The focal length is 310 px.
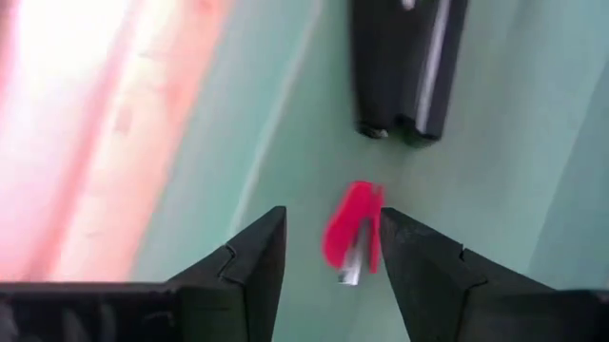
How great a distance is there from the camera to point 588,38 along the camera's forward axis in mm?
140

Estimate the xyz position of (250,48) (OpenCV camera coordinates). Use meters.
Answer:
(-0.028, -0.064, 0.156)

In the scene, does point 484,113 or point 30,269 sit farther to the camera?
point 30,269

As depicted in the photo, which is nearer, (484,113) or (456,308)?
(456,308)

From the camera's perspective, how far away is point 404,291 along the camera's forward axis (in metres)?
0.09

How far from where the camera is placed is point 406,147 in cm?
14.8

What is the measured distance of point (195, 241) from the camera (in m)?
0.16

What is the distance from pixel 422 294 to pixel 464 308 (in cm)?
1.7

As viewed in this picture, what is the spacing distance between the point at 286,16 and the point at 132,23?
83 millimetres

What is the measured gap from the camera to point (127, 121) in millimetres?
163

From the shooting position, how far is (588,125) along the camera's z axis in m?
0.14

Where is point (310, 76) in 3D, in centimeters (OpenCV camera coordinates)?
(0.2, -4.8, 15.3)

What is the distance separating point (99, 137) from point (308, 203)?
0.388ft

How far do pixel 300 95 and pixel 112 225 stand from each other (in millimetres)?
121

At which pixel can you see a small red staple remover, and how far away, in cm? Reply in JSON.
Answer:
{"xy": [351, 231], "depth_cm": 14.7}

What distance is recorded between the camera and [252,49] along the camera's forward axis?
15.6 cm

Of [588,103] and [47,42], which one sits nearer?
[588,103]

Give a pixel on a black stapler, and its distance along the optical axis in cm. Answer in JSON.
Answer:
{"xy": [407, 66], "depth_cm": 12.2}

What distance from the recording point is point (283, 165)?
15.4 cm
